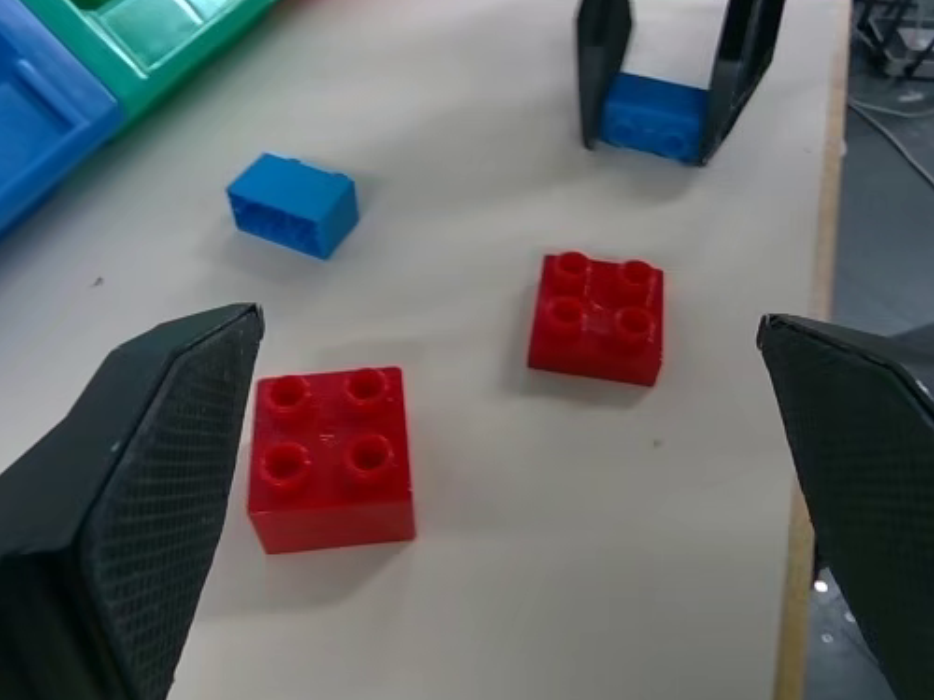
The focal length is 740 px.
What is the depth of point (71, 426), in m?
0.067
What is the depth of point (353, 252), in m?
0.211
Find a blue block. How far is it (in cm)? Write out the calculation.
Location: (299, 206)
Edge pixels: (232, 183), (356, 224)
Size in pixels = √((356 - 232)² + (224 - 183)²) = 131 px
Real size ≈ 3.8 cm
Depth = focal length · real size / size in pixels = 740 · 3.8 / 131 = 21.5 cm
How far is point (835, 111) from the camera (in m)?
0.246
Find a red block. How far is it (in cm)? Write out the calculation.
Location: (329, 480)
Edge pixels: (320, 373), (334, 546)
Size in pixels = √((334 - 320)² + (546 - 373)²) = 174 px
Real size ≈ 3.6 cm
Depth = focal length · real size / size in pixels = 740 · 3.6 / 174 = 15.3 cm
